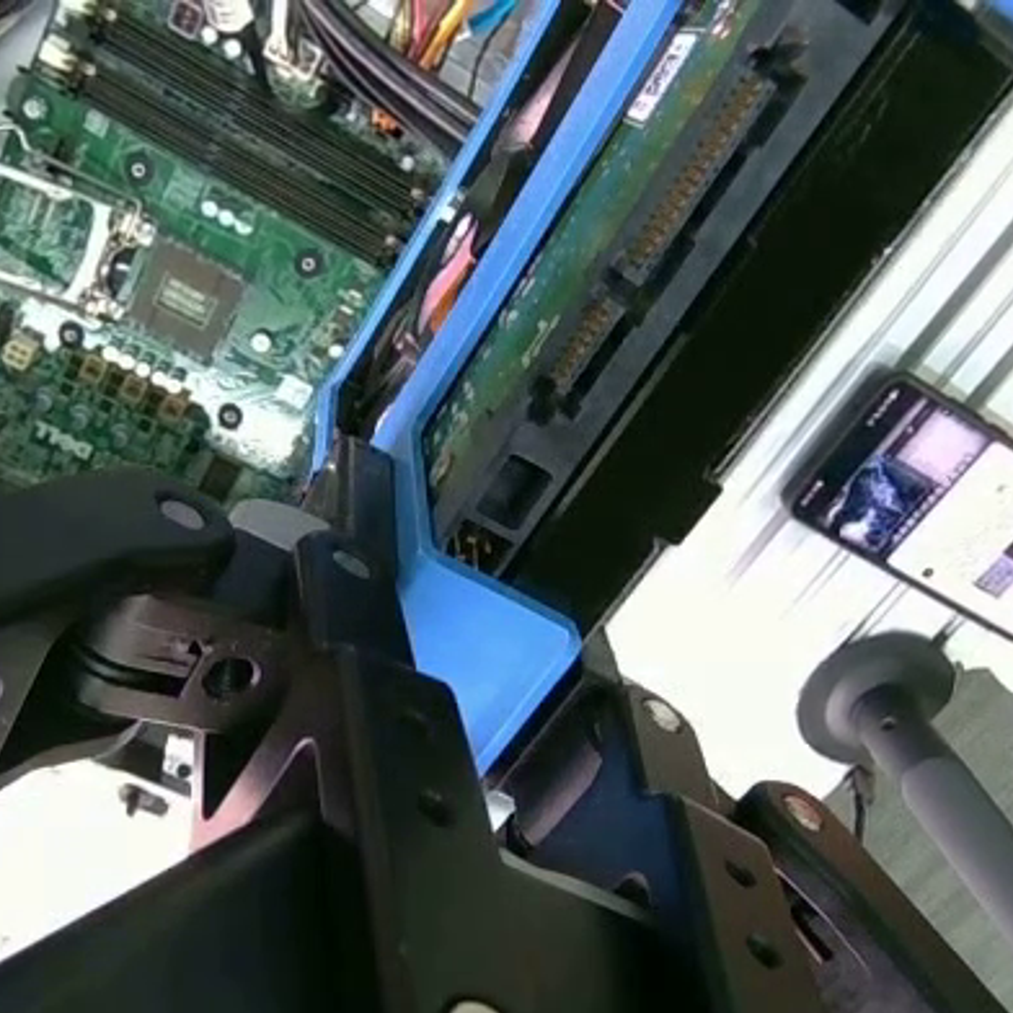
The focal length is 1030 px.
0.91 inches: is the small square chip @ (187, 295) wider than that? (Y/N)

Y

